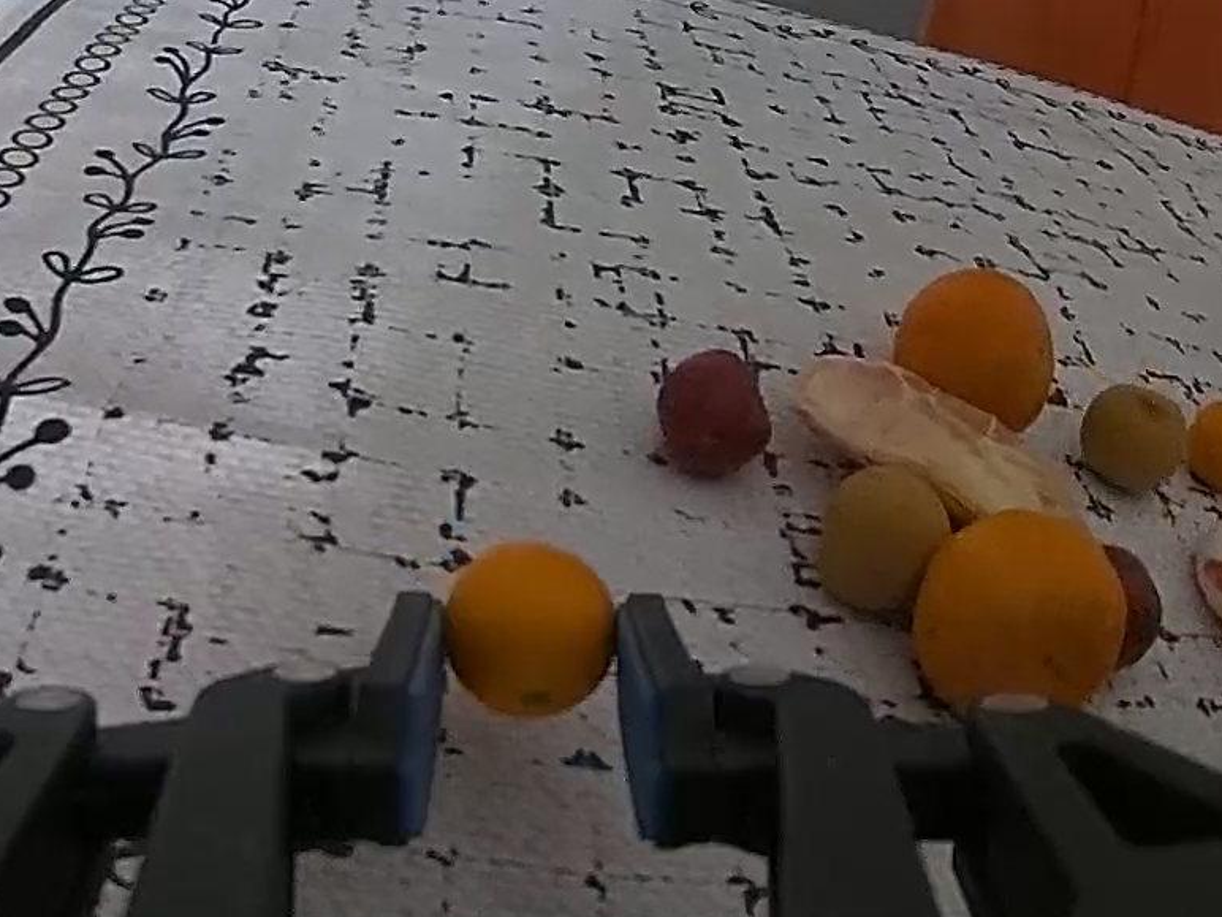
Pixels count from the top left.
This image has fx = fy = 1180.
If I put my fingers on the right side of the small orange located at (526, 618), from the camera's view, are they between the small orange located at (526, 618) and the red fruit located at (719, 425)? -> Yes
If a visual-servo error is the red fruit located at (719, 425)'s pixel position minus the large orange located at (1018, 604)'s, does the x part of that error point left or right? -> Left
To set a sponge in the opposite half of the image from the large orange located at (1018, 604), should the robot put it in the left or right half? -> Left
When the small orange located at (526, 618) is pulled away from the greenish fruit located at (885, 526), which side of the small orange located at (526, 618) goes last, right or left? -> Right
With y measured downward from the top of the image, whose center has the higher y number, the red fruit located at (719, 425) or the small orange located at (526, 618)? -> The small orange
